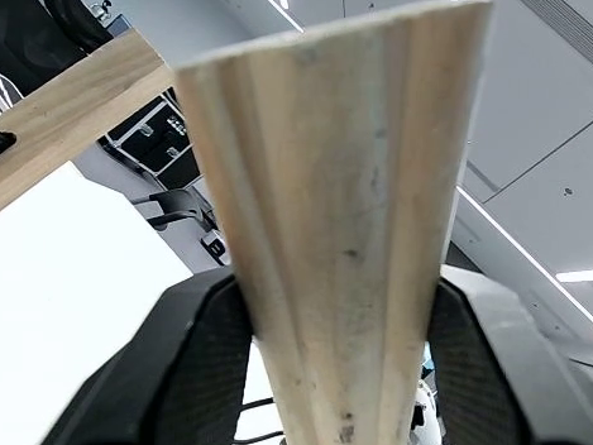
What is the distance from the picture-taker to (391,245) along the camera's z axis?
0.231 ft

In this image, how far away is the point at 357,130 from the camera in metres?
0.060

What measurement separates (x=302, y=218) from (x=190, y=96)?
0.088ft

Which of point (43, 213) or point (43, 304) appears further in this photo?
point (43, 213)

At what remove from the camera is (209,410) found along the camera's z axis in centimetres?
6.8

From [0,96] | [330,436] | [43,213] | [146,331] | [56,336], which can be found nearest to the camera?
[146,331]

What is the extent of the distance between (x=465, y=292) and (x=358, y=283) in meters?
0.021

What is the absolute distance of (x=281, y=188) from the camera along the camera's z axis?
0.217 feet

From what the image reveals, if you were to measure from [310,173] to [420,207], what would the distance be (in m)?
0.021

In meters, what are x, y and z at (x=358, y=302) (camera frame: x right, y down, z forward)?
(0.013, 0.016, 0.076)

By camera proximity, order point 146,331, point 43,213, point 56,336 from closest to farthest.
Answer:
1. point 146,331
2. point 56,336
3. point 43,213

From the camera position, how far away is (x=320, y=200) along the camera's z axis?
6.6cm

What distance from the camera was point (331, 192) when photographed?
0.065 m

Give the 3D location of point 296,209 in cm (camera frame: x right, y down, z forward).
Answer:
(0.0, -0.2, 6.7)

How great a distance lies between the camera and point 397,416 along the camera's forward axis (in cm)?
9.4

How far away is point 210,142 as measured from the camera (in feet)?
0.222

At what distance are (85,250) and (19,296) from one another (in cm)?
16.8

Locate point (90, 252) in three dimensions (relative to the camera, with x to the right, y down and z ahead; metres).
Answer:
(-0.274, 0.041, 0.543)

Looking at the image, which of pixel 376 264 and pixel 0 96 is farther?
pixel 0 96

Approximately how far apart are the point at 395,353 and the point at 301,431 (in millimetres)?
37

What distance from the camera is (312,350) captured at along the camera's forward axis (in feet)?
0.272

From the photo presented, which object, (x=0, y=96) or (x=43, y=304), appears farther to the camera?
(x=0, y=96)

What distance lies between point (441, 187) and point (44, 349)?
1.244 feet
